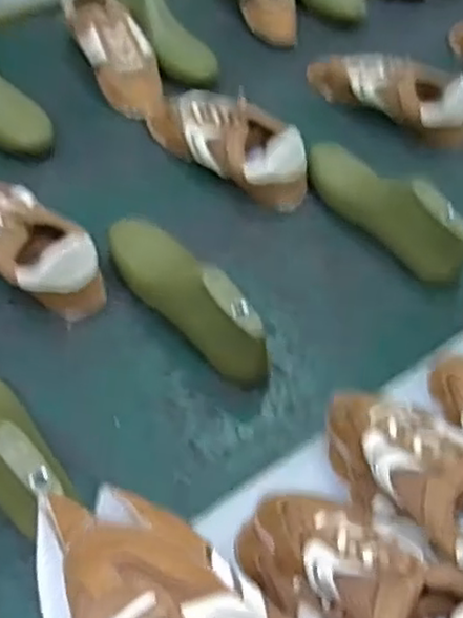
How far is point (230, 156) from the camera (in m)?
0.904
